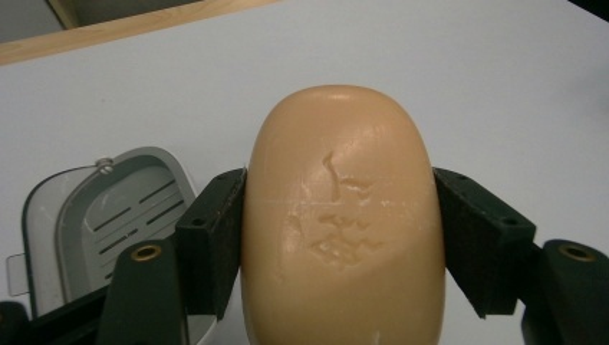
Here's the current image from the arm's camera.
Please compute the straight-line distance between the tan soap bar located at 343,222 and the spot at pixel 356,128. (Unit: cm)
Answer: 2.6cm
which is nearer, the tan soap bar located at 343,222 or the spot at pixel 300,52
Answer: the tan soap bar located at 343,222
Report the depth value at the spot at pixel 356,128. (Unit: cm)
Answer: 8.5cm
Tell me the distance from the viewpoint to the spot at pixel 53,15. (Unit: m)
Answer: 1.071m
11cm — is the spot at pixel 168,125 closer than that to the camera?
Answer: no
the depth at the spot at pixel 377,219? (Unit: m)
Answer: 0.077m
